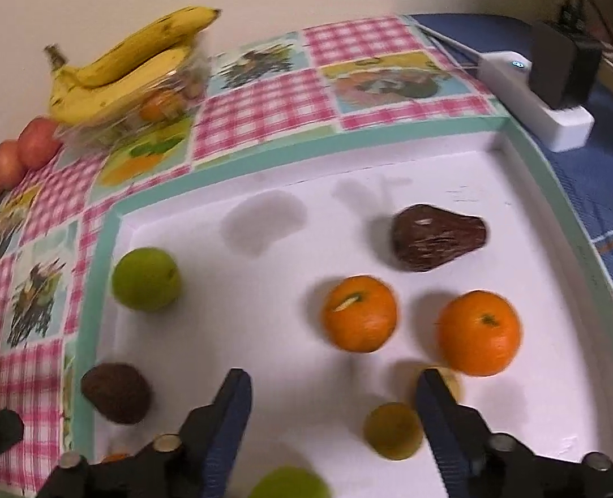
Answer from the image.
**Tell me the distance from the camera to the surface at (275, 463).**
~5.6 inches

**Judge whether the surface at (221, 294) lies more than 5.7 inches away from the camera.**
yes

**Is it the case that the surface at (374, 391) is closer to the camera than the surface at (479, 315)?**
no

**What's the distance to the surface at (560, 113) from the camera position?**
~7.8 inches

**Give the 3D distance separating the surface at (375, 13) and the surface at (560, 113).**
~11.9 inches

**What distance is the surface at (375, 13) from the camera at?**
~15.3 inches

